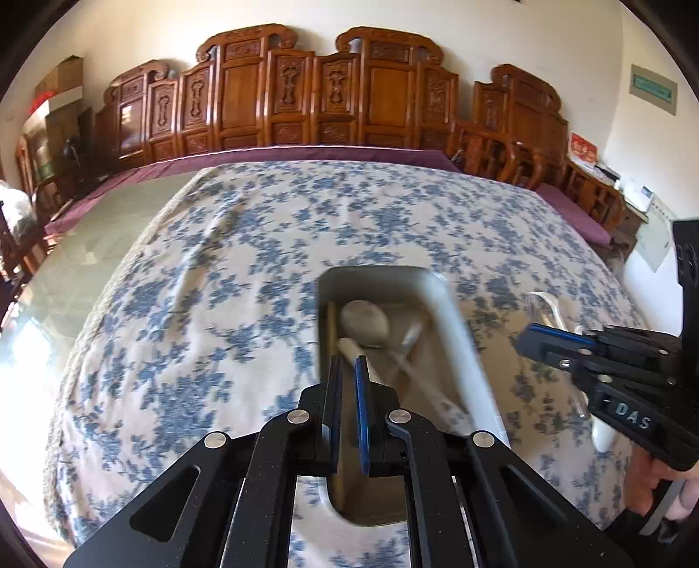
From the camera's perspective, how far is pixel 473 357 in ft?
0.614

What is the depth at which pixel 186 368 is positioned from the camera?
212 millimetres

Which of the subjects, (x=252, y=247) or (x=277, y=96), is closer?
(x=252, y=247)

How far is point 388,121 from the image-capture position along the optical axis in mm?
1049

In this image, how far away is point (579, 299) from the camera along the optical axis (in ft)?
1.059

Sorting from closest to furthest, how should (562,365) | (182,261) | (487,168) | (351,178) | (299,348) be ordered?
(562,365)
(299,348)
(182,261)
(351,178)
(487,168)

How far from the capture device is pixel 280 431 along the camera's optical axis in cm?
7.2

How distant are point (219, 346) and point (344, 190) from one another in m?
0.367

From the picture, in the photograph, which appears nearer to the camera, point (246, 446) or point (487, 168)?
point (246, 446)

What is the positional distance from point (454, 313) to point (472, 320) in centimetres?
7.5

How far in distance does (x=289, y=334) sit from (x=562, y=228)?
26.96 inches

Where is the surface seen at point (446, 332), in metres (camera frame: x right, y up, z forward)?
(0.091, -0.033, 0.239)

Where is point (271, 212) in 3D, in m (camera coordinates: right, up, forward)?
(-0.127, 0.138, 0.410)

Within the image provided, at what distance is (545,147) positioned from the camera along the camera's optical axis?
1059mm

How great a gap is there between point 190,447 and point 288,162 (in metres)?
0.613

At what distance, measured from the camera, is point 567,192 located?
110.4 cm

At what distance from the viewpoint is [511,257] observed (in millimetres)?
377

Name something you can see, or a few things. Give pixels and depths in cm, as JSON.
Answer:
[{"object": "tray", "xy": [455, 332], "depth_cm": 22.0}, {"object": "spoon", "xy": [365, 323], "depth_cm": 24.5}]
